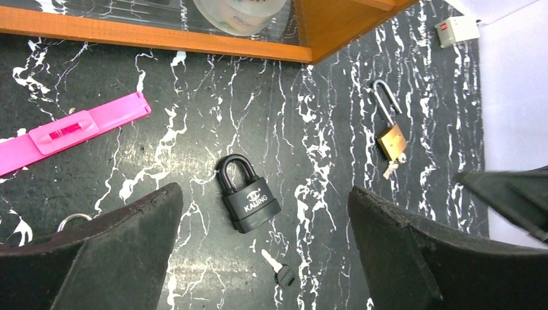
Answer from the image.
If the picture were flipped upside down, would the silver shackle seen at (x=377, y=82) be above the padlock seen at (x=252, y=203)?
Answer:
no
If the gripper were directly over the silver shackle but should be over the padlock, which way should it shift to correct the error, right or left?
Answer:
left
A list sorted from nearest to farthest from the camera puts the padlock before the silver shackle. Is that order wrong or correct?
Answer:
correct
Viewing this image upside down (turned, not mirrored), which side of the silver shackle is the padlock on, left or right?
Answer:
right
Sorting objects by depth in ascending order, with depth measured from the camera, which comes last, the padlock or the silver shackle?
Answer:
the silver shackle
